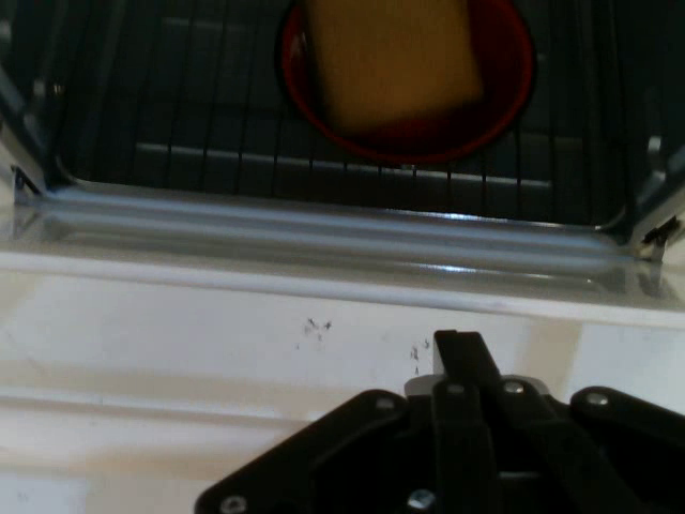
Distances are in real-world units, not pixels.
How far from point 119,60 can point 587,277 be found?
354 millimetres

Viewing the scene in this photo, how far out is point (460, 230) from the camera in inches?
16.05

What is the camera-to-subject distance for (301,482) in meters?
0.11

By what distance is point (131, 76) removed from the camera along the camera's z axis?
18.37 inches

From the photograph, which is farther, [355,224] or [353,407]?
[355,224]

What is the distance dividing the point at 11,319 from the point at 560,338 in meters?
0.37

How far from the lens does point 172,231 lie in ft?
1.33

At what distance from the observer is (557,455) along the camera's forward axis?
4.14 inches

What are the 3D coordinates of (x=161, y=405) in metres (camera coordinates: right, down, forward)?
(-0.117, 0.096, 0.418)

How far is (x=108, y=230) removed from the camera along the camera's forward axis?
405mm

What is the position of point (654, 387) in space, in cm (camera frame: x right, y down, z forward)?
(20.8, 8.8, 43.8)

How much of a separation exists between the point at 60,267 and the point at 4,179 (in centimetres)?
13.8

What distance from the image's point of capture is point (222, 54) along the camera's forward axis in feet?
1.58

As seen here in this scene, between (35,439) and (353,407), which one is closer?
(353,407)

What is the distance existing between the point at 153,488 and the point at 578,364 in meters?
0.29

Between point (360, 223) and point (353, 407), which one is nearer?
point (353, 407)

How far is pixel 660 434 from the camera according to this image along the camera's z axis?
123 millimetres

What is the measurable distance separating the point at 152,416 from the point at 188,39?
0.893 ft

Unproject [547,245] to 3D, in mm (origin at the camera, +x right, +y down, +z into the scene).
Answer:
(127, -7, 405)

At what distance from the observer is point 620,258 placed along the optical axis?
0.40 metres

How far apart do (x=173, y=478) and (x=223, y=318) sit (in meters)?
0.10
